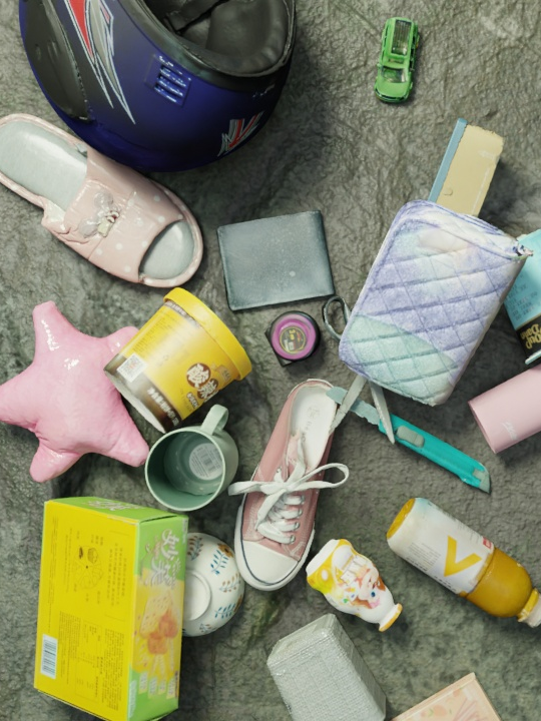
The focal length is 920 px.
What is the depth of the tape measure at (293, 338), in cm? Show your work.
Endpoints: (271, 346), (318, 325)
Physical size ~ 5.7 cm
Size in the image = sqrt((318 - 271)**2 + (346 - 325)**2) = 51 px
Distance from the camera = focal length * physical size / size in the image = 920 * 5.7 / 51 = 102.8 cm
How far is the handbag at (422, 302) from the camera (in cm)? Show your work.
Endpoints: (473, 217), (382, 388)
Physical size ~ 19.5 cm
Size in the image = sqrt((473 - 382)**2 + (388 - 217)**2) = 194 px
Distance from the camera = focal length * physical size / size in the image = 920 * 19.5 / 194 = 92.5 cm
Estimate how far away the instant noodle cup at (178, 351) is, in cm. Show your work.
Endpoints: (133, 407), (221, 319)
Physical size ~ 13.0 cm
Size in the image = sqrt((221 - 133)**2 + (407 - 319)**2) = 124 px
Distance from the camera = focal length * physical size / size in the image = 920 * 13.0 / 124 = 96.5 cm
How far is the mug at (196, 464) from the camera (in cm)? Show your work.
Endpoints: (149, 491), (234, 441)
Physical size ~ 10.6 cm
Size in the image = sqrt((234 - 149)**2 + (491 - 441)**2) = 99 px
Distance from the camera = focal length * physical size / size in the image = 920 * 10.6 / 99 = 98.5 cm
